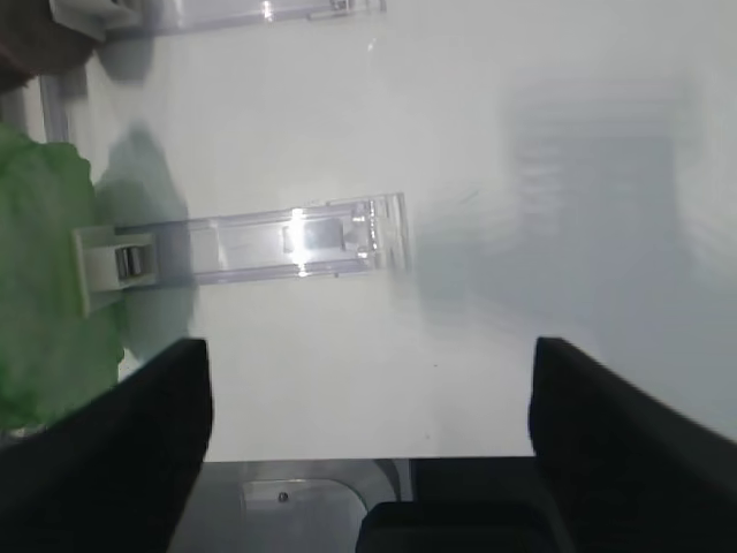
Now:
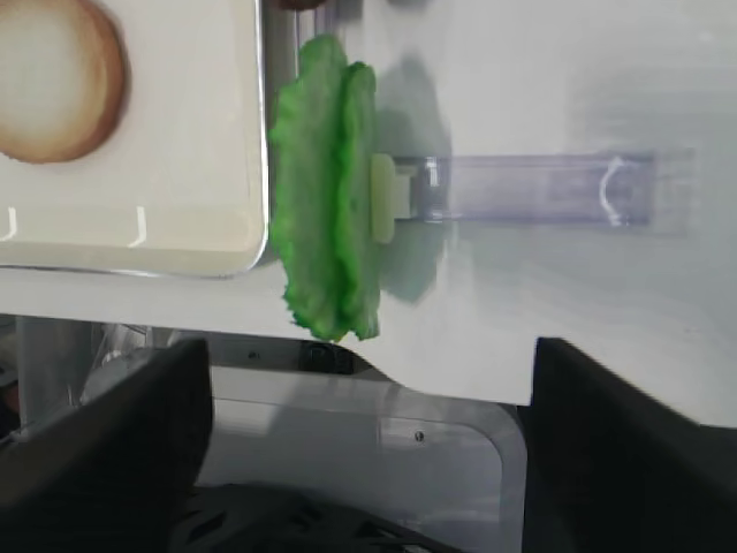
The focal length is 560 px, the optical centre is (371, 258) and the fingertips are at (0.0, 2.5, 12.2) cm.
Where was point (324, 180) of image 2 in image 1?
out of view
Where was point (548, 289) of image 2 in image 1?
[300, 342]
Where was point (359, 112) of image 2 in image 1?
[25, 193]
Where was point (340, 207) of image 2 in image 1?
out of view
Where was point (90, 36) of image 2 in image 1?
out of view
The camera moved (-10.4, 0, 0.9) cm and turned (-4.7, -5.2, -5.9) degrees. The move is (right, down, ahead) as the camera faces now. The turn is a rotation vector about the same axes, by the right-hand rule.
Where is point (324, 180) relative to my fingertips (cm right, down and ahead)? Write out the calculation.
Same point in image 1: out of view, so can't triangulate
Depth: about 19.1 cm
Right of the camera = (x - centre x) * depth / focal length = (324 - 371) * 19.1 / 560 = -1.6 cm
Down from the camera = (y - centre y) * depth / focal length = (180 - 258) * 19.1 / 560 = -2.7 cm
From the fingertips = (right, down, depth) - fingertips = (-1.6, -2.7, 19.1) - (0.0, 2.5, 12.2) = (-1.6, -5.2, 6.9) cm
If I closed now, would that point be between the fingertips? no
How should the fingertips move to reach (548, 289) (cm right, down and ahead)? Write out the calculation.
Same point in image 1: (300, 342)
Lens distortion: small
Corrected for the turn = (300, 342) rotated by (4.7, 5.2, 5.9) degrees = (346, 290)
Shift in x = 346 - 548 = -202 px
Pixels from centre = 346 - 371 = -25 px
Depth = (focal length * move right - pixels from centre * move ahead) / shift = (560 * (-10.4) - (-25) * 0.9) / (-202) = (-5824 - (-22.5)) / (-202) = -5801.5 / (-202) = 28.7 cm
Right of the camera = (x - centre x) * depth / focal length = (548 - 371) * 28.7 / 560 = 9.1 cm
Down from the camera = (y - centre y) * depth / focal length = (289 - 258) * 28.7 / 560 = 1.6 cm
From the fingertips = (right, down, depth) - fingertips = (9.1, 1.6, 28.7) - (0.0, 2.5, 12.2) = (9.1, -0.9, 16.5) cm
If I closed now, would that point be between the fingertips? no
